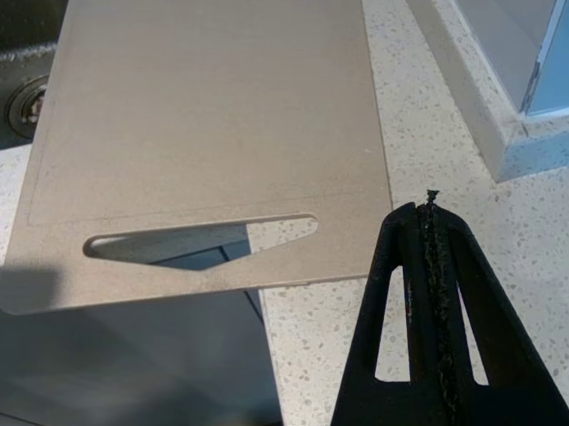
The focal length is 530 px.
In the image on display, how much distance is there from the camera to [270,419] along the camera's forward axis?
1112 millimetres

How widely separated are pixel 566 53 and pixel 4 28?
30.13 inches

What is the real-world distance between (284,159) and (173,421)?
0.680 m

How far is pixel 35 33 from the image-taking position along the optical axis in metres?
0.817

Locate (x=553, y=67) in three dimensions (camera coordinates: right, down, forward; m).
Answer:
(0.157, -0.086, 0.292)

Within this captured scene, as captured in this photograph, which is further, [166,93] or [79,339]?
[79,339]

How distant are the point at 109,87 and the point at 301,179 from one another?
0.183m

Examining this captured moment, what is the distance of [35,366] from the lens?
0.566 meters

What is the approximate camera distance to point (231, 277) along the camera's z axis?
350 millimetres

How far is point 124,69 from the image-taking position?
1.513ft

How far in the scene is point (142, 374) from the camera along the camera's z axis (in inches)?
25.63

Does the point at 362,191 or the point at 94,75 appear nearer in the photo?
the point at 362,191

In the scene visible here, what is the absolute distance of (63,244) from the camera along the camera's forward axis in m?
0.384

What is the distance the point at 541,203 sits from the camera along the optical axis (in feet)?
1.132

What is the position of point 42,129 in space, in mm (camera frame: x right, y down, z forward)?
(-182, -63, 439)

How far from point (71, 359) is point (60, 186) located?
0.772ft

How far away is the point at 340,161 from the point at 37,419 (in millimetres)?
586

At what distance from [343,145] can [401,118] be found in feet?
0.168

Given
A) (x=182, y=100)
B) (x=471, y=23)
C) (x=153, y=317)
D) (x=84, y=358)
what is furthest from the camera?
(x=84, y=358)

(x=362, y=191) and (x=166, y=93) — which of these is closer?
(x=362, y=191)

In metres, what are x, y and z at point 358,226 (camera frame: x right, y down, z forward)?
(0.050, 0.010, 0.354)

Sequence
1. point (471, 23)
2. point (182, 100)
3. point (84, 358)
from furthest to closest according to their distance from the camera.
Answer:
point (84, 358) → point (182, 100) → point (471, 23)

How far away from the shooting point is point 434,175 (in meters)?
0.369
